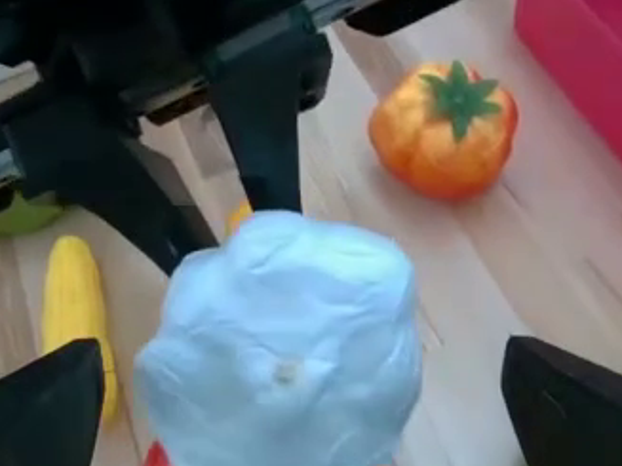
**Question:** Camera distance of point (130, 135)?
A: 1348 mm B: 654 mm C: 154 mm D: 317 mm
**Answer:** C: 154 mm

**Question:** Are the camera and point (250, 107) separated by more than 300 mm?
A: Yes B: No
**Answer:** B: No

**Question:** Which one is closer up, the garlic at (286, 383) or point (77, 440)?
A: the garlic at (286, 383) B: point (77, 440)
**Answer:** B: point (77, 440)

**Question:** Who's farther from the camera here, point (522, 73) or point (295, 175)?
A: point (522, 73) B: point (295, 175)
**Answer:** A: point (522, 73)

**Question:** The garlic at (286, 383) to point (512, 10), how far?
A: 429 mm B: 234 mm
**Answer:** A: 429 mm

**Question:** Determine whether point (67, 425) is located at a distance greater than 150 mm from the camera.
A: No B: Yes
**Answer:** A: No

